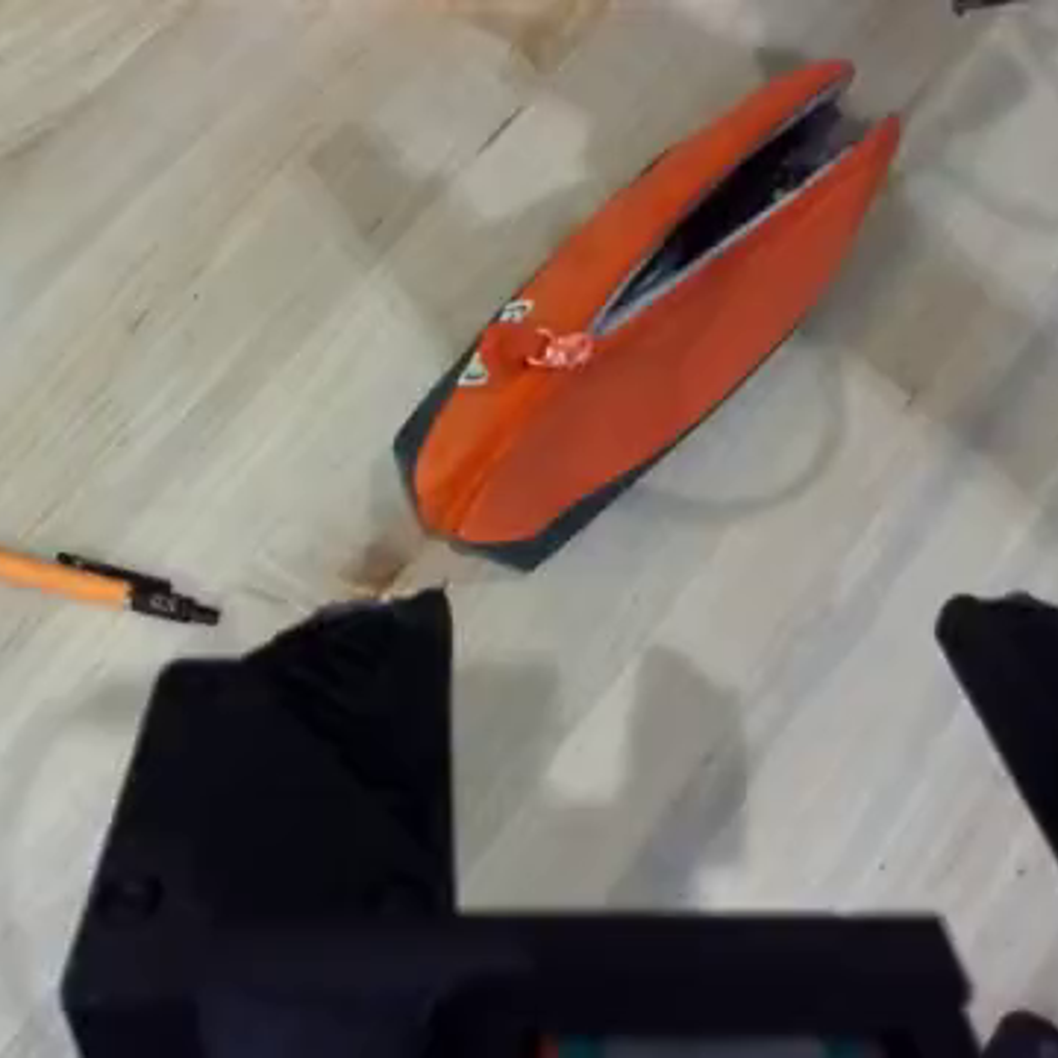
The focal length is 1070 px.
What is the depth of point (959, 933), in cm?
41.5
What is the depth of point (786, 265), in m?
0.376
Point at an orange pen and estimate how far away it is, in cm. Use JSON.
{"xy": [27, 568], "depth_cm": 39.6}
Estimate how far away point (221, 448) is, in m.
0.421
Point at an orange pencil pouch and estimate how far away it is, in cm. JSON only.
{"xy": [656, 310], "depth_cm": 34.6}
